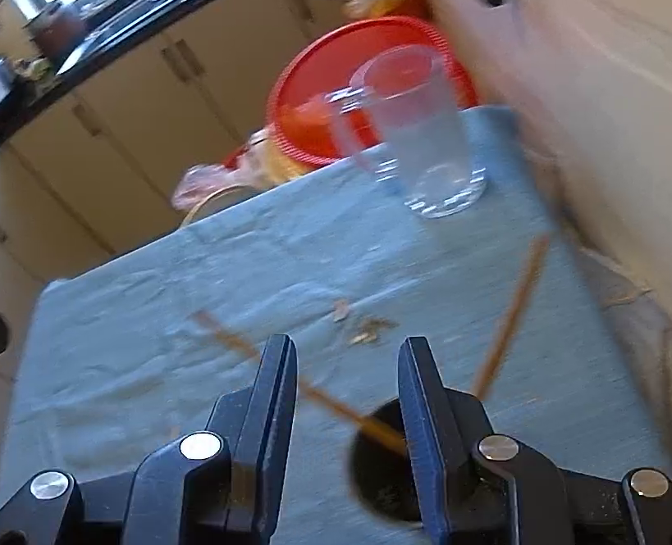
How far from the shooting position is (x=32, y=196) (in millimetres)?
1540

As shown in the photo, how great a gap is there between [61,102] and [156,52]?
1.237ft

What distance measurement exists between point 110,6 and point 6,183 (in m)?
0.818

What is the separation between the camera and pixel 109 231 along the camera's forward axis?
72.22 inches

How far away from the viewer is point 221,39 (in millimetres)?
1342

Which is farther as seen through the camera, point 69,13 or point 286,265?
point 69,13

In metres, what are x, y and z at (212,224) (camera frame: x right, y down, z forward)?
(-0.160, -0.061, 0.635)

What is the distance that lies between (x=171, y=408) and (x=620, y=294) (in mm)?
516

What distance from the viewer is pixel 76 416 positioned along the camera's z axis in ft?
1.723

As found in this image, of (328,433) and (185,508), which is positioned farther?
(328,433)

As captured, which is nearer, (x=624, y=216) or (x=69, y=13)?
(x=624, y=216)

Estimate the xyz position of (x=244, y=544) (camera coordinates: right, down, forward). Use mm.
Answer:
(-15, 45, 73)

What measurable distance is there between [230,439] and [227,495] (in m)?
0.013

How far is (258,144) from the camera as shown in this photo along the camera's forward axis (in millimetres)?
950

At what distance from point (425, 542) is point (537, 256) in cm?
25.6

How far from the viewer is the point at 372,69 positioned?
1.401ft

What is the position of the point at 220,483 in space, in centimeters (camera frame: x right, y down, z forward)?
(-2.0, 3.7, 7.9)

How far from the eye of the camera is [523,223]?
0.444 metres

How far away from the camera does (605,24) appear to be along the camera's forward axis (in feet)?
1.159

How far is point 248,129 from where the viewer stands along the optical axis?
1591 mm

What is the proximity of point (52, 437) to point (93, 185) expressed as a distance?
1360mm

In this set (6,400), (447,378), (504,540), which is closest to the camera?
(504,540)

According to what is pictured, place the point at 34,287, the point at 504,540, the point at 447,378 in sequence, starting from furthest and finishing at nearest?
the point at 34,287, the point at 447,378, the point at 504,540
